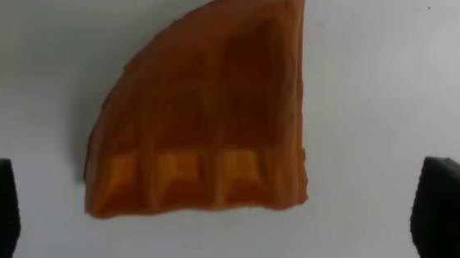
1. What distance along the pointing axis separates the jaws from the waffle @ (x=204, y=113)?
4.7 centimeters along the approach axis.
